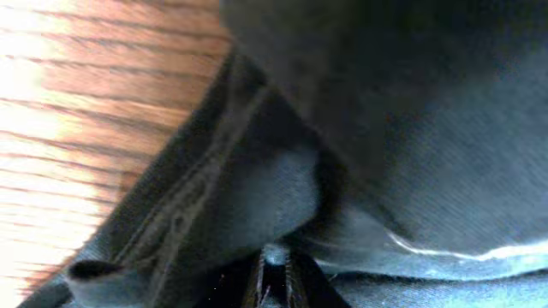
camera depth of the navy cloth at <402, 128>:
7 centimeters.
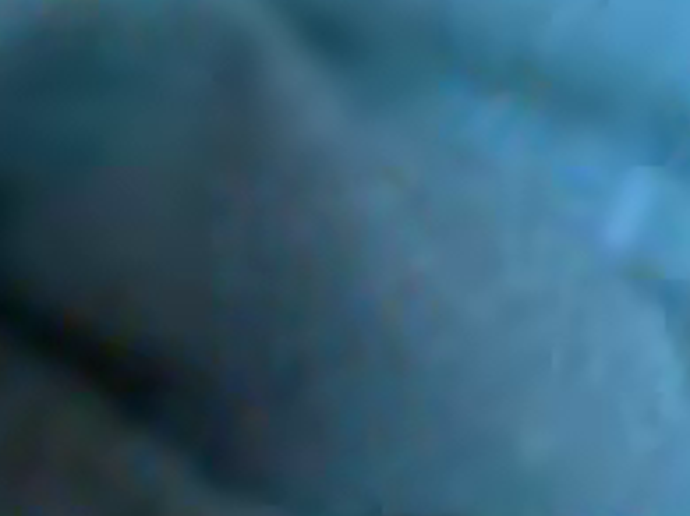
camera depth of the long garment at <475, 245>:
11 centimeters.
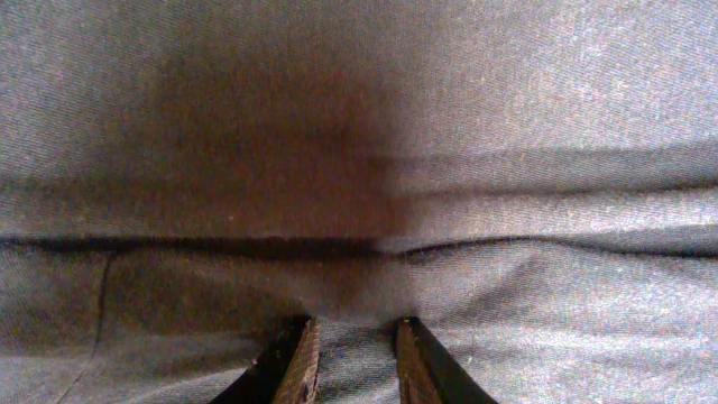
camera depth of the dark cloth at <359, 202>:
9 centimeters.
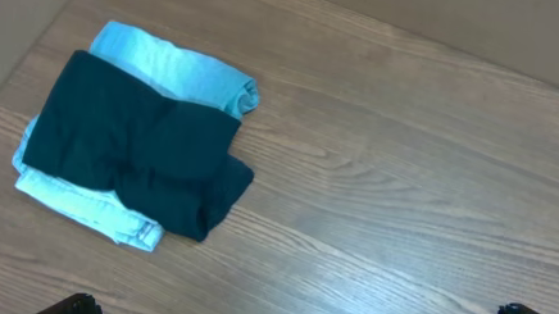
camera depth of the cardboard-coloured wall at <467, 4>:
59 centimeters.
